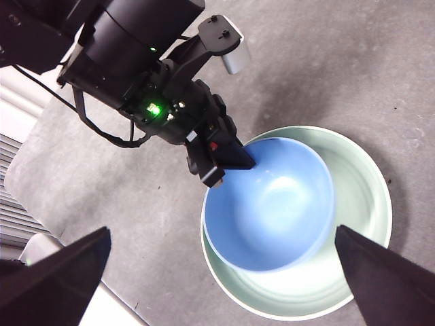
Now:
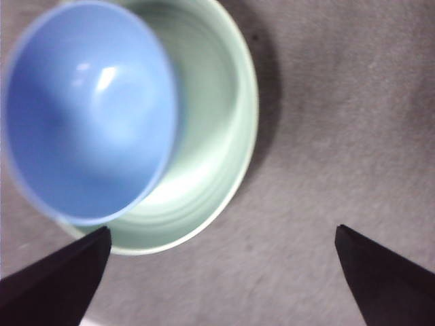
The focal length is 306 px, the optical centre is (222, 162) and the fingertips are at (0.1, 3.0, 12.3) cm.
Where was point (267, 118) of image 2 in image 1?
[395, 240]
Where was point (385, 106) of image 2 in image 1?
out of view
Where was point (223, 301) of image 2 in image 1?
out of view
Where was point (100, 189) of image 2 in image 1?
[251, 255]
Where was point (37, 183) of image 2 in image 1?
[213, 238]
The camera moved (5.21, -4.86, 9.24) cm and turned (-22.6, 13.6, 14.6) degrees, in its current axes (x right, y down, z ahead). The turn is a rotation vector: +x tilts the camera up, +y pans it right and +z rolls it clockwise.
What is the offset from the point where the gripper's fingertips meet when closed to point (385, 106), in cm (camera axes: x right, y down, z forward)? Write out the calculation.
Match in image 1: out of view, so can't triangulate
Depth by eye ≈ 19.4 cm
Right of the camera = (x − centre x) × depth ÷ focal length = (385 − 222) × 19.4 ÷ 306 = 10.3 cm
Down from the camera = (y − centre y) × depth ÷ focal length = (106 − 162) × 19.4 ÷ 306 = -3.6 cm
Offset = (right, down, depth) − fingertips = (10.3, -3.6, 19.4) − (0.1, 3.0, 12.3) = (10.2, -6.6, 7.1) cm
Is that point where the fingertips would close? no
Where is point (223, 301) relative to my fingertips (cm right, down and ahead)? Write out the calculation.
Match in image 1: out of view, so can't triangulate
Depth by eye ≈ 23.3 cm
Right of the camera = (x − centre x) × depth ÷ focal length = (223 − 222) × 23.3 ÷ 306 = 0.1 cm
Down from the camera = (y − centre y) × depth ÷ focal length = (301 − 162) × 23.3 ÷ 306 = 10.6 cm
Offset = (right, down, depth) − fingertips = (0.1, 10.6, 23.3) − (0.1, 3.0, 12.3) = (0.0, 7.6, 11.0) cm
Is that point where the fingertips would close? no
